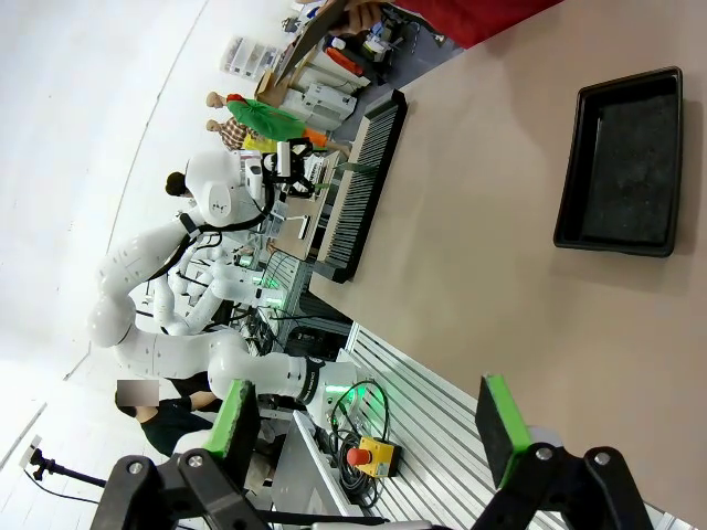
From the lens, the surface at (134, 50) is about 411 cm away.
From the viewpoint of this photo, the surface at (308, 246) is 200 cm away.
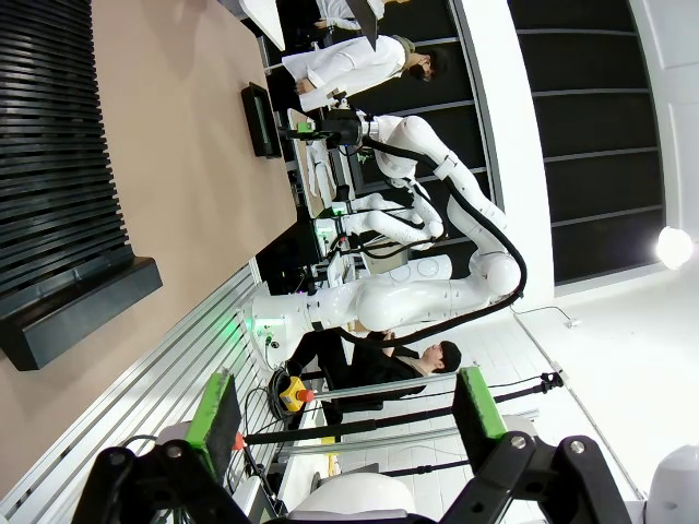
From the lens, the surface at (92, 281) is about 27 cm away.
From the viewpoint of this photo, the surface at (632, 359) is 328 cm away.
